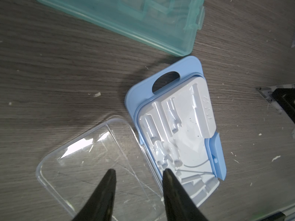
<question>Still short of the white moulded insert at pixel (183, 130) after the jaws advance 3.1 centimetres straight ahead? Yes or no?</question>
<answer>Yes.</answer>
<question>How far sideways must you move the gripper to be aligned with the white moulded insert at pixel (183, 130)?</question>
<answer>Right: 5.9 centimetres.</answer>
